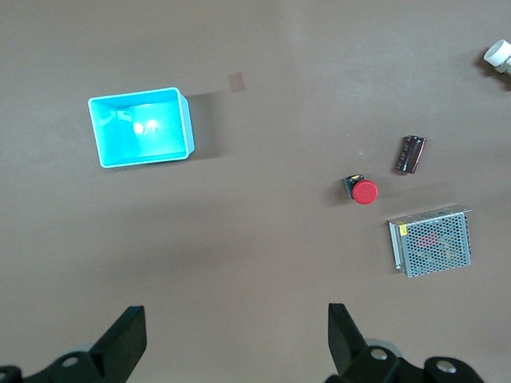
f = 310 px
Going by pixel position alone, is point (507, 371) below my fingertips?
yes
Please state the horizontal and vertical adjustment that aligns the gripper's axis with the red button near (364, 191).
174 mm right, 39 mm up
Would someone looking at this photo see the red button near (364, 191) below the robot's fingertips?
no
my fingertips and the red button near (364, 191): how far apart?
364 mm
